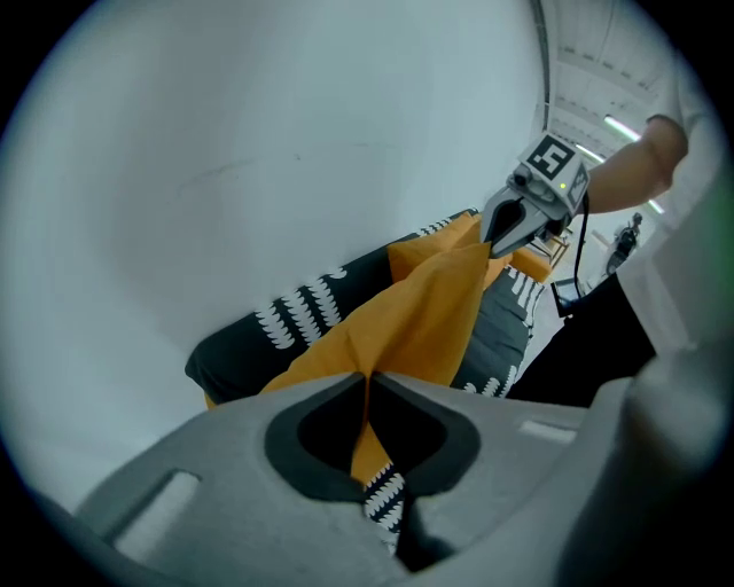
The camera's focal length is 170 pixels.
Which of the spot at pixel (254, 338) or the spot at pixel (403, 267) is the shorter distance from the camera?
the spot at pixel (254, 338)

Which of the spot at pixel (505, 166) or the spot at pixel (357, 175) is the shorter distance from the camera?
the spot at pixel (357, 175)

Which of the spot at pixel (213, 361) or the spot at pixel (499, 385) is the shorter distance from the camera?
the spot at pixel (213, 361)

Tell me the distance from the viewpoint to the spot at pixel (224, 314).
299 millimeters

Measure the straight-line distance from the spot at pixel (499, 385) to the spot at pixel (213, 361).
858 millimeters

